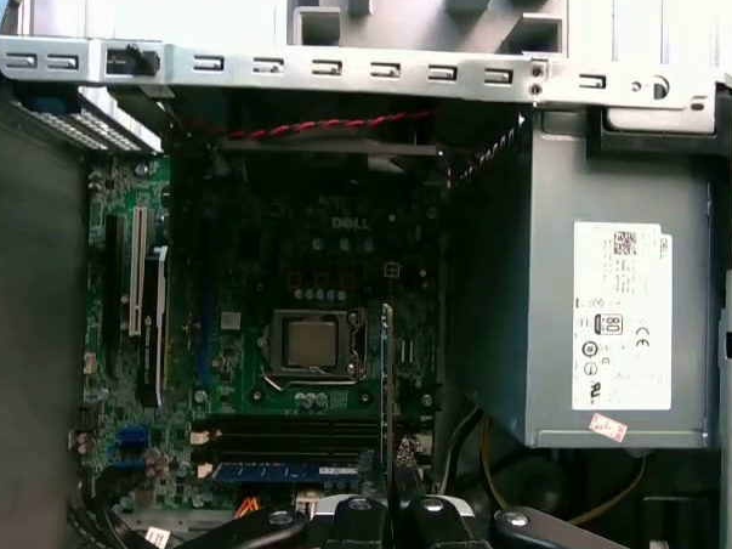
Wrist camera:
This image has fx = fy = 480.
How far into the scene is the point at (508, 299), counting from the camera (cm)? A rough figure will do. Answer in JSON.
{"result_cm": 23}

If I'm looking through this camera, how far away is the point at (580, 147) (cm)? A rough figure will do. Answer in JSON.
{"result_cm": 20}

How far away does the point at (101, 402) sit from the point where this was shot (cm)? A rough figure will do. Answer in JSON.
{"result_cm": 32}

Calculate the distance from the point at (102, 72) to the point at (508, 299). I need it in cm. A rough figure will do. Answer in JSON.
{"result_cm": 19}

